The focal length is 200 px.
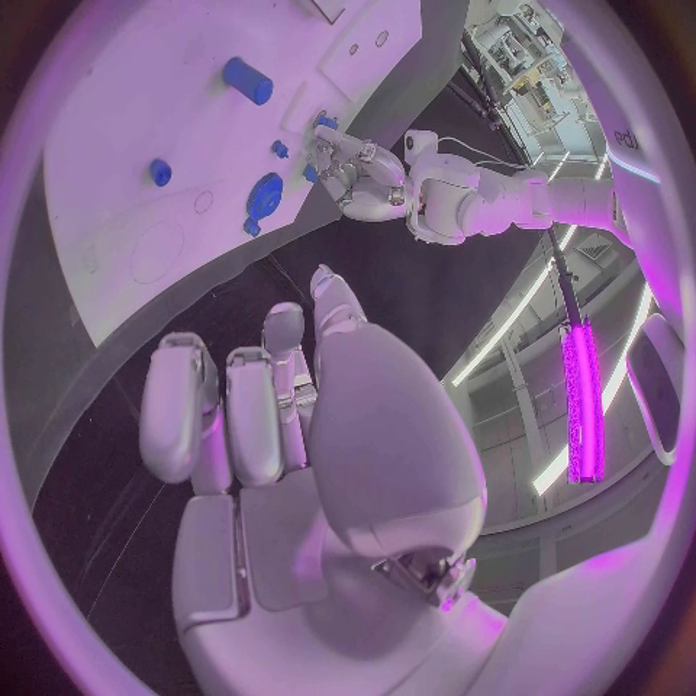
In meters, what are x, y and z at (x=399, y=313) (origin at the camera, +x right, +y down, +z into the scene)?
(0.342, -0.160, 1.113)

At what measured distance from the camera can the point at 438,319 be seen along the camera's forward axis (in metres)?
1.125

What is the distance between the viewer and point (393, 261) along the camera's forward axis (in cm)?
100.1

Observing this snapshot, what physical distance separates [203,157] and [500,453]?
321.4 cm

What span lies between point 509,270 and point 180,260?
161.8 cm

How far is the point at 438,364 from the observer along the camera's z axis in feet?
4.043

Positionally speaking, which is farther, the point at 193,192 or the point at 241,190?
the point at 241,190

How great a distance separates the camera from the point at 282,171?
0.740 ft

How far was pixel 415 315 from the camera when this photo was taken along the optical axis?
1.117 m

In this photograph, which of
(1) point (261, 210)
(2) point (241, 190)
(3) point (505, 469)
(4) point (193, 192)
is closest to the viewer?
(4) point (193, 192)

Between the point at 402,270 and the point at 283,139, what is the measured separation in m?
0.948

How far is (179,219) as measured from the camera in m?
0.132

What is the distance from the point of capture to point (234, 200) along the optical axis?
7.42 inches

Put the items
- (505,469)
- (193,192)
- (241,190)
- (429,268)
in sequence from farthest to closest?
1. (505,469)
2. (429,268)
3. (241,190)
4. (193,192)

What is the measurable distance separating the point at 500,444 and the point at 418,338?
7.178 feet

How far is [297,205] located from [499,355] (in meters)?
3.422

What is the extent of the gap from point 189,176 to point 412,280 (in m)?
1.092

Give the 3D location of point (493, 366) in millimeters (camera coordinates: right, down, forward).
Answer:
(2452, 238, 2578)

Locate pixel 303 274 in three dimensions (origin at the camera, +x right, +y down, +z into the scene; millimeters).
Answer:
(-167, -259, 832)

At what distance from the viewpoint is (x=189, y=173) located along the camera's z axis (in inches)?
4.14

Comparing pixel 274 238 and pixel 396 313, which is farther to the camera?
pixel 396 313

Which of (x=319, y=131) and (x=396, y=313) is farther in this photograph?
(x=396, y=313)

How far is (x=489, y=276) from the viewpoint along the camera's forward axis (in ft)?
3.358
